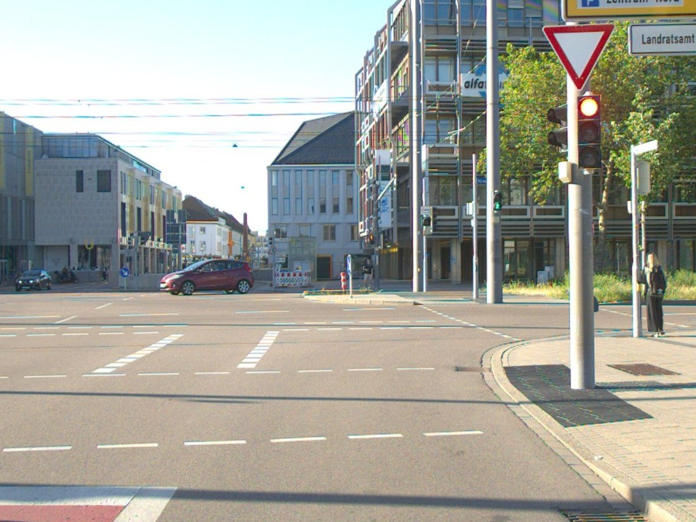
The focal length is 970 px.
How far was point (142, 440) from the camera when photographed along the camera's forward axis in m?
8.11

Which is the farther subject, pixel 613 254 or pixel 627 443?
pixel 613 254

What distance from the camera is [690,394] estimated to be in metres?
10.2

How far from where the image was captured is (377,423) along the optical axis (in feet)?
29.3

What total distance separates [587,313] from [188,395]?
653 inches

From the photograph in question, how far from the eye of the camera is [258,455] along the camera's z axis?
24.5 feet

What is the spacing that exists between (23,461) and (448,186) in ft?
217

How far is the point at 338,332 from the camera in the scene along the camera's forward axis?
19731mm

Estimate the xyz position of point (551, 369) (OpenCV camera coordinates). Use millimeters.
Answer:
(2762, 1413, 13052)

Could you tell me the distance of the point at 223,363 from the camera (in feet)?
45.9

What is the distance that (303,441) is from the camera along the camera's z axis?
8.06 m

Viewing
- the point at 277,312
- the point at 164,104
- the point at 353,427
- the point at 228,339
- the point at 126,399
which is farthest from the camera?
the point at 164,104

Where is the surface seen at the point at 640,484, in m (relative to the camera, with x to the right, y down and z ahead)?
(1.95, 1.42, 6.38)

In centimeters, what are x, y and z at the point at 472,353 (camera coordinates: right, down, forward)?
(198, 141, 1532)

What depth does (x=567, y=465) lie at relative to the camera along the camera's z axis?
7202 mm

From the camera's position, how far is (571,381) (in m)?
11.8

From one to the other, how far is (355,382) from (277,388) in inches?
41.6

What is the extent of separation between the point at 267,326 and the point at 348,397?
10848 millimetres

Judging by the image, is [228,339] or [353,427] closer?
[353,427]

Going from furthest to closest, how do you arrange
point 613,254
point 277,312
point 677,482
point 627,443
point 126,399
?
1. point 613,254
2. point 277,312
3. point 126,399
4. point 627,443
5. point 677,482

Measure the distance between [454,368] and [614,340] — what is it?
5.19 metres

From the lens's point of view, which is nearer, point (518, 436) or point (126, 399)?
point (518, 436)

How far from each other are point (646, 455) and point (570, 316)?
1738 cm
